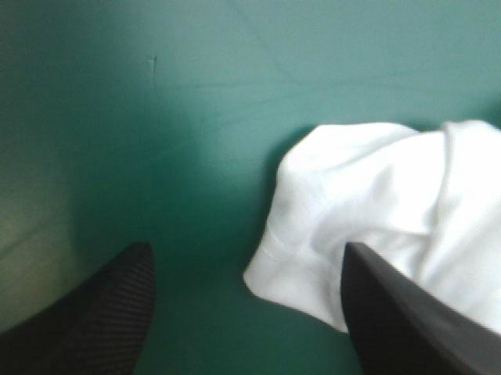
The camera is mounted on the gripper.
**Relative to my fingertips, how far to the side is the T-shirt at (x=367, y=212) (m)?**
right by 0.042 m

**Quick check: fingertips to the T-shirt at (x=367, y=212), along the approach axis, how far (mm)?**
approx. 25 mm

